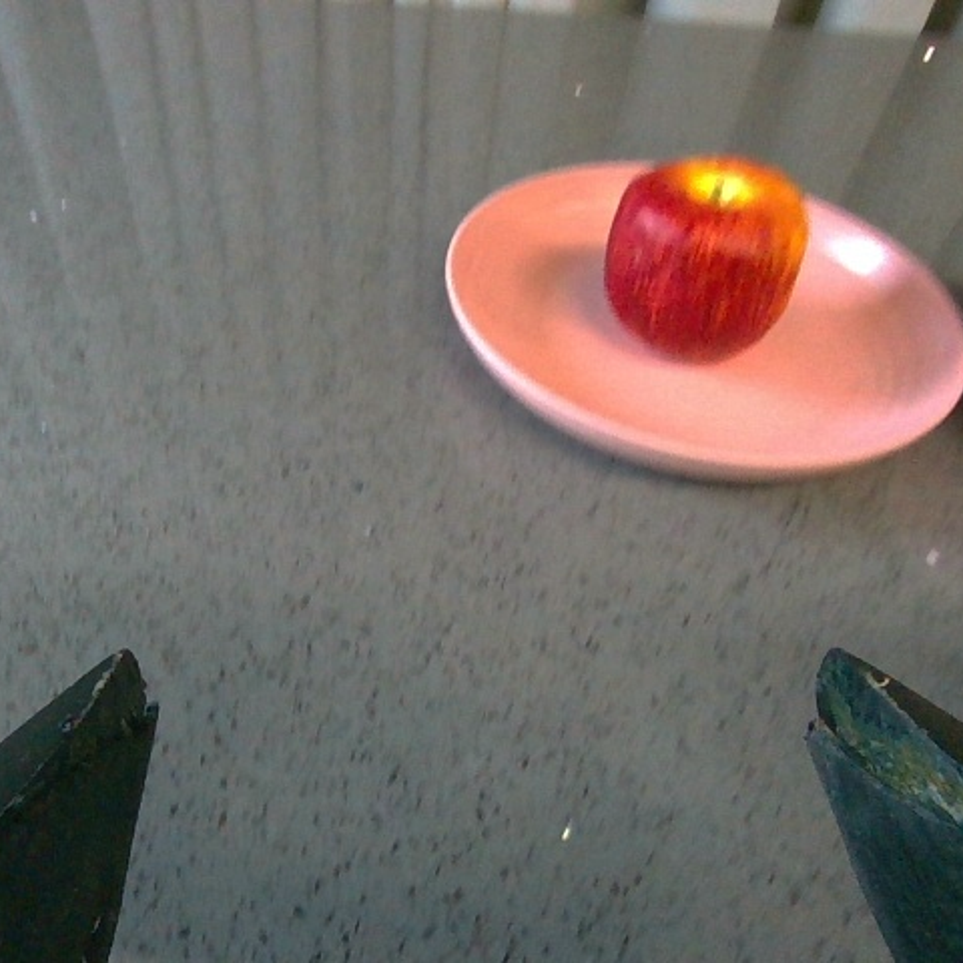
In the wrist cam, what up/down offset separates the end effector's pointing axis from the apple at [705, 249] in millimetres?
Offset is 6 mm up.
How far away from the fingertips is the plate at [861, 366] in millimetres?
The plate at [861, 366] is 275 mm away.
From the wrist camera, does the apple at [705, 249] show up left or right of the gripper?
right
What forward distance along the approach axis separates the fingertips from the apple at [705, 249] in millimetres?
Roughly 196 mm.
